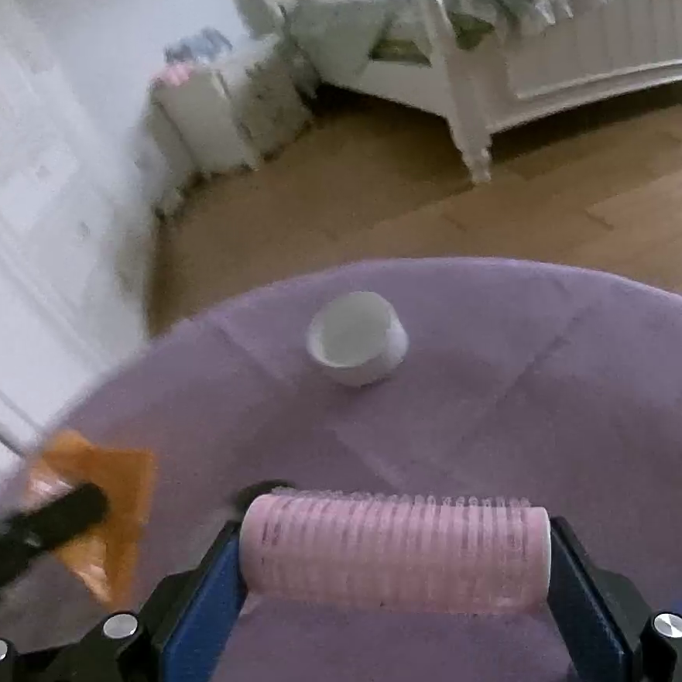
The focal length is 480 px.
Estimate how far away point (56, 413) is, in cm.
70.6
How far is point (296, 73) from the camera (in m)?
2.08
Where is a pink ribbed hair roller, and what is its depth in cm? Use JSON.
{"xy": [395, 554], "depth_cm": 10.2}
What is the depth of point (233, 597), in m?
0.10
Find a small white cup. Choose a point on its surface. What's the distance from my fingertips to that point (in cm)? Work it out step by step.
Where the fingertips would meet: pixel (393, 544), depth ≈ 12.9 cm
Small white cup: pixel (360, 337), depth ≈ 18.7 cm
Ahead = object depth - fingertip depth = 18.7 - 12.9 = 5.8 cm
Right of the fingertips ≈ -1.3 cm
Down from the fingertips ≈ -6.6 cm
Distance = sqrt(ahead^2 + right^2 + down^2) = sqrt(5.8^2 + (-1.3)^2 + (-6.6)^2) = 8.9 cm
